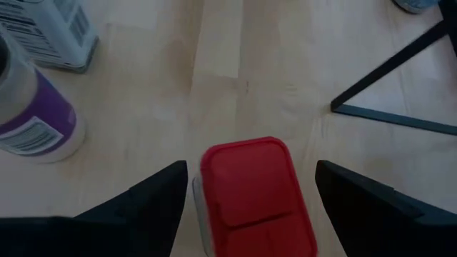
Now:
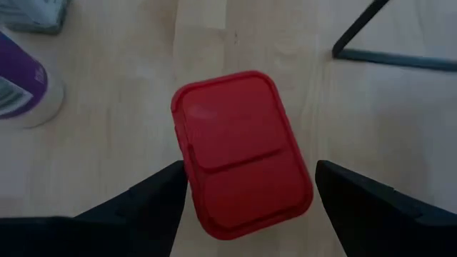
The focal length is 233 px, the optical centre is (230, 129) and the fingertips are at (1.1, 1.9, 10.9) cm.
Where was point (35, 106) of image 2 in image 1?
[62, 144]
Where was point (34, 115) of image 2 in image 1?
[59, 152]
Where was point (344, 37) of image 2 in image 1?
[344, 95]
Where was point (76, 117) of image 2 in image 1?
[96, 154]
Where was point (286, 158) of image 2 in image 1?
[296, 220]
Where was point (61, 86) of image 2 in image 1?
[84, 122]
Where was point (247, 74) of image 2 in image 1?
[265, 140]
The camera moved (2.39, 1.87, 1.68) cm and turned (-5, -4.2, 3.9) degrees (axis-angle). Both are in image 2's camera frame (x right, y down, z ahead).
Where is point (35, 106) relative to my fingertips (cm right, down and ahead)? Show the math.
Same point in image 1: (62, 144)
Lens distortion: small
With the camera's turn undone = (62, 144) rotated by (5, 4.2, -3.9) degrees = (88, 134)
Disparity in x = 88 - 35 = 53 px
Pixels from centre = 88 - 230 = -142 px
Depth = (focal length × move right - pixels from centre × move ahead) / disparity = (233 × 2.39 - (-142) × 1.68) / 53 = (556.87 - (-238.56)) / 53 = 795.43 / 53 = 15.0 cm
Right of the camera ≈ -12.8 cm
Down from the camera ≈ -1.5 cm
Offset = (right, down, depth) - fingertips = (-12.8, -1.5, 15.0) - (1.1, 1.9, 10.9) = (-13.9, -3.4, 4.1) cm
Between the fingers? no
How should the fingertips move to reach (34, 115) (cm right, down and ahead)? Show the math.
Same point in image 1: (59, 152)
Lens distortion: small
With the camera's turn undone = (59, 152) rotated by (5, 4.2, -3.9) degrees = (86, 141)
Disparity in x = 86 - 34 = 52 px
Pixels from centre = 86 - 230 = -144 px
Depth = (focal length × move right - pixels from centre × move ahead) / disparity = (233 × 2.39 - (-144) × 1.68) / 52 = (556.87 - (-241.92)) / 52 = 798.79 / 52 = 15.4 cm
Right of the camera ≈ -13.2 cm
Down from the camera ≈ -0.9 cm
Offset = (right, down, depth) - fingertips = (-13.2, -0.9, 15.4) - (1.1, 1.9, 10.9) = (-14.3, -2.8, 4.5) cm
Between the fingers? no
